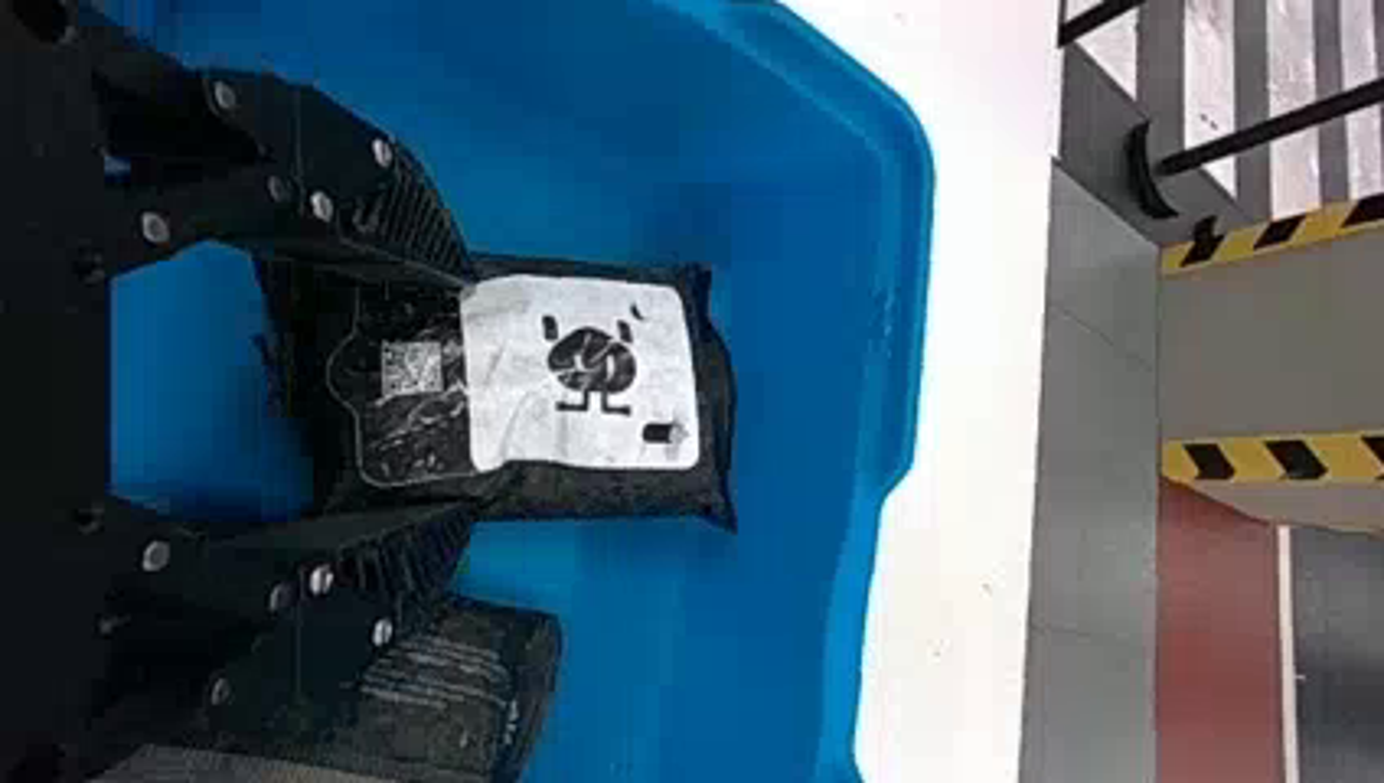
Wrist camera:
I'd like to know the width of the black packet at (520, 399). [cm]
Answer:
Roughly 7.5cm.
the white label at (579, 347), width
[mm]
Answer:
Somewhere near 68mm.
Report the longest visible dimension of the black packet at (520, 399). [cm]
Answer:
I'd put the black packet at (520, 399) at 13.1cm.
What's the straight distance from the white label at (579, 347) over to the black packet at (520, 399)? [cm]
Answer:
It's about 2.3cm.
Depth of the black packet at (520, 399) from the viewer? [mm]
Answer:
The depth is 197mm.
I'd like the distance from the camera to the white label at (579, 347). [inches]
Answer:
I'd say 8.2in.
